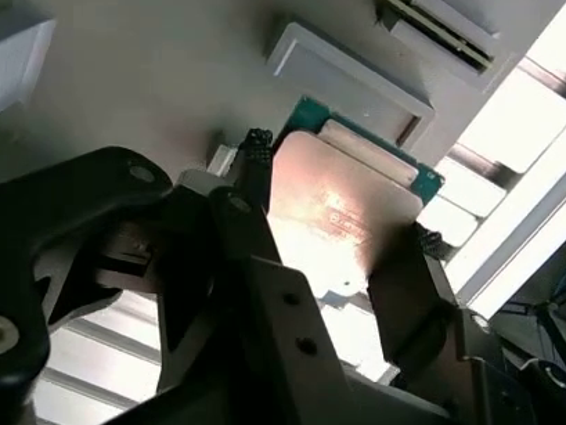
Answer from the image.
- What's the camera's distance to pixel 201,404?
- That's 71 millimetres.
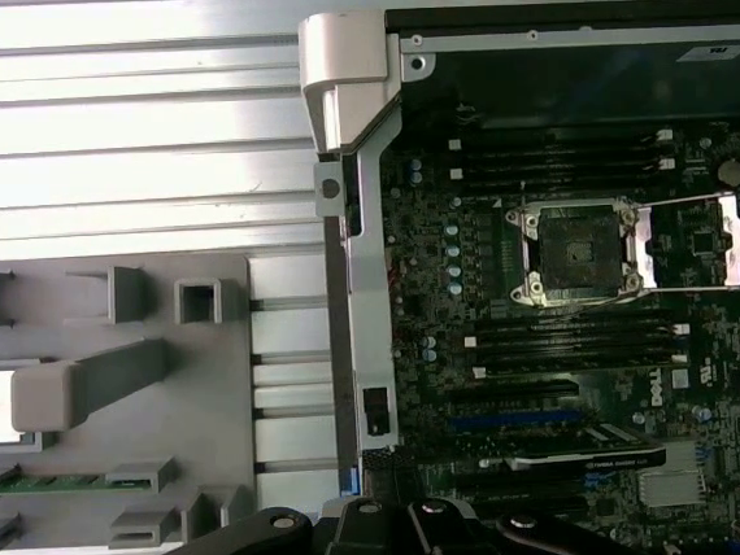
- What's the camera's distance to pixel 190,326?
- That's 373 millimetres.
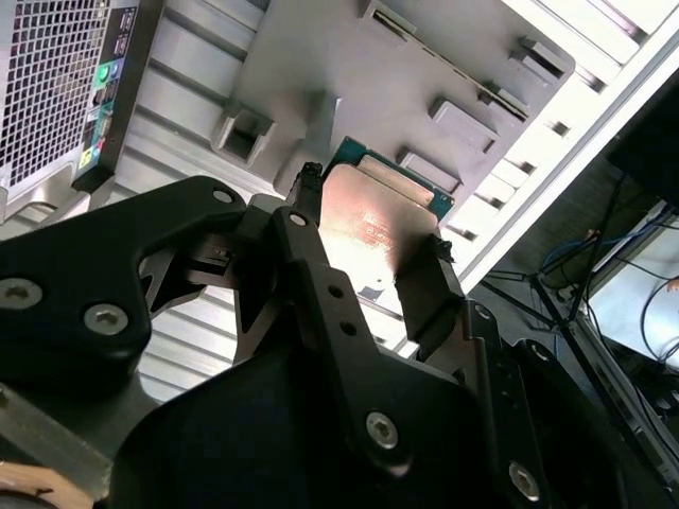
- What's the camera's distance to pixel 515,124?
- That's 336 millimetres.
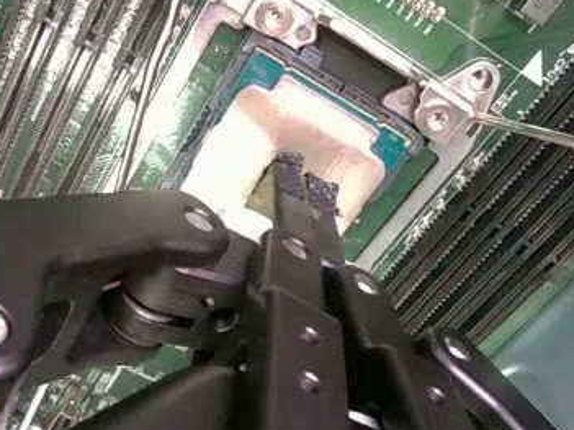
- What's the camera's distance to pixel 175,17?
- That's 152 millimetres.
